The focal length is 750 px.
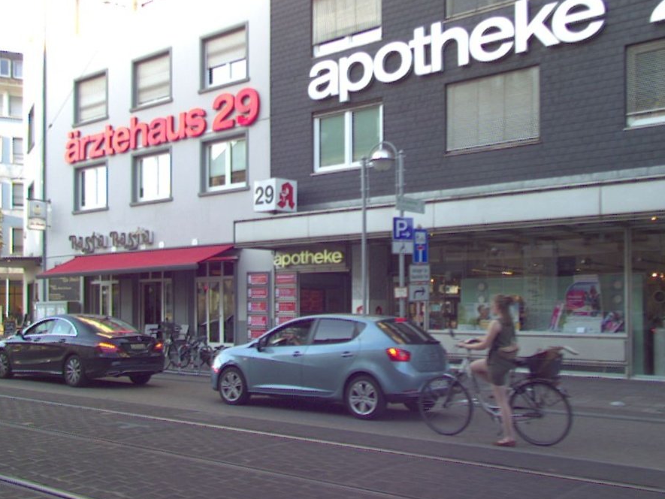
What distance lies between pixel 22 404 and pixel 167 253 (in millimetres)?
12330

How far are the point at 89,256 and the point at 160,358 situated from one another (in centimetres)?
1261

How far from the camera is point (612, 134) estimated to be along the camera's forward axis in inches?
609

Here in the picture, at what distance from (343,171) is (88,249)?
10990 millimetres

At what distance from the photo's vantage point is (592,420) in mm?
10754

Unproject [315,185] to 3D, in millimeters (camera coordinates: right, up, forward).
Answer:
(-464, 1606, 19861)

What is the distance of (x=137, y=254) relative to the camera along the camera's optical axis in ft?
79.0

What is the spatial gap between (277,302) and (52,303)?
11.0 metres

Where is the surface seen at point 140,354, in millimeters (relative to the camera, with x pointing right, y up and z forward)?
(-3731, -1975, 14248)

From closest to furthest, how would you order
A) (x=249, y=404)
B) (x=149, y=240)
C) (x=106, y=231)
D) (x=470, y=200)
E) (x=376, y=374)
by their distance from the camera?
(x=376, y=374) → (x=249, y=404) → (x=470, y=200) → (x=149, y=240) → (x=106, y=231)

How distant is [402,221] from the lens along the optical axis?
53.9ft

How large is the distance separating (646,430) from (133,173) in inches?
740

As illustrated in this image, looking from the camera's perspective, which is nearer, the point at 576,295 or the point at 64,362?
the point at 64,362

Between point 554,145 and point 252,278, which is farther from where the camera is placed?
point 252,278

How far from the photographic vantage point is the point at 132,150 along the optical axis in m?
24.6

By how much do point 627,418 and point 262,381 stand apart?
5231 millimetres

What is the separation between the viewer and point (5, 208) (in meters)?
50.4

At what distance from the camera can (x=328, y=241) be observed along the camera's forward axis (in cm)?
1762

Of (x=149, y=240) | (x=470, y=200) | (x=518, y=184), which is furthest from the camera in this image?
(x=149, y=240)

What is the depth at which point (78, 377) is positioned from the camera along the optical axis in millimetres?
13872

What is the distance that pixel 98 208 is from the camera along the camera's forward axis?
26013 mm

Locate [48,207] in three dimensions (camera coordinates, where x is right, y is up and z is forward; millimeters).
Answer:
(-10721, 1549, 27585)
